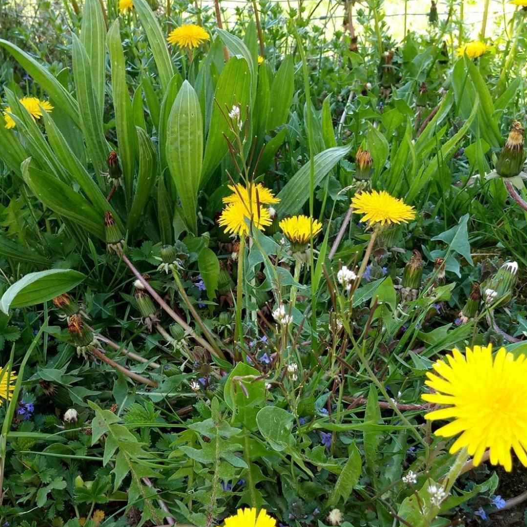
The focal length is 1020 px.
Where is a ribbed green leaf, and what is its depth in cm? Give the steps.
Location: (122, 108)
Endpoints: (114, 21), (131, 196)
Span in pixels = sqrt((131 - 114)**2 + (196 - 21)**2) = 176 px
Physical span ~ 9.5 cm
Depth = focal length * physical span / span in pixels = 1020 * 9.5 / 176 = 55.1 cm
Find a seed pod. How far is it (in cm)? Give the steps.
Location: (512, 153)
Endpoints: (505, 178), (519, 121)
Span in pixels = sqrt((519 - 505)**2 + (178 - 121)**2) = 59 px
Physical span ~ 2.7 cm
Depth = focal length * physical span / span in pixels = 1020 * 2.7 / 59 = 46.7 cm
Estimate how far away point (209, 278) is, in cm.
53.9
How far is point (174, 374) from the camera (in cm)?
50.7
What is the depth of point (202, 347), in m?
0.515
